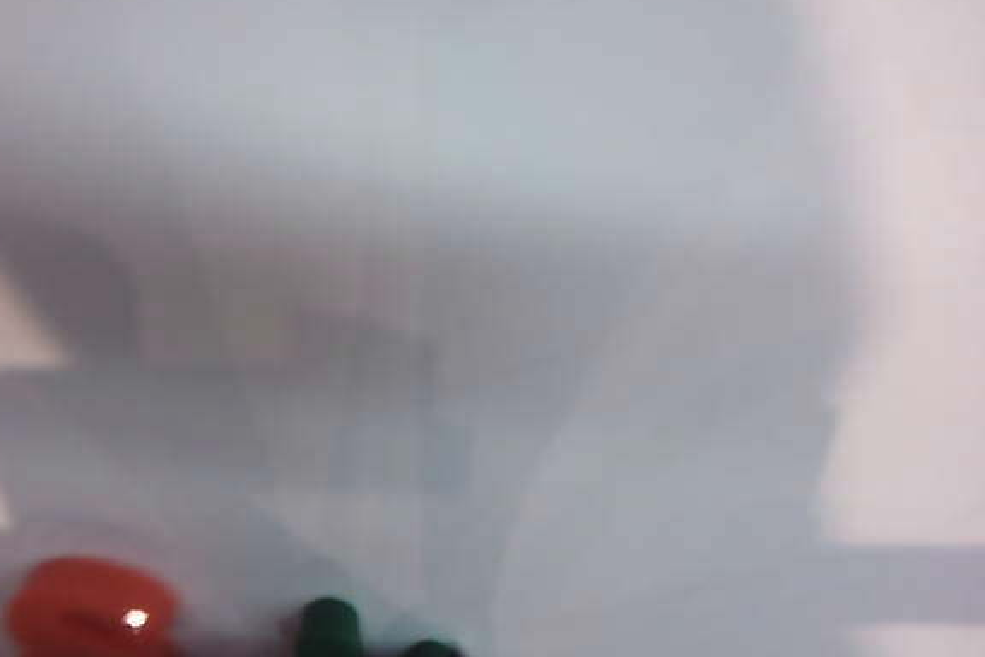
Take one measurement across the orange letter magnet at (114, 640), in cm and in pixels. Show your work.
Actual size ≈ 2.0 cm
Opposite edges: (9, 640), (176, 640)
Size in the image = 176 − 9 = 167 px
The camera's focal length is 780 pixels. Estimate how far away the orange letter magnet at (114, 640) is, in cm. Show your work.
Depth = focal length × actual size / size in the image = 780 × 2.0 / 167 = 9.3 cm
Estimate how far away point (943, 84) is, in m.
0.06
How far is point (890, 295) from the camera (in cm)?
7.4
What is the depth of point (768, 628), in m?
0.10
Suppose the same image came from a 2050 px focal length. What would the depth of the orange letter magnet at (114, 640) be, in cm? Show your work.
Depth = focal length × actual size / size in the image = 2050 × 2.0 / 167 = 24.6 cm
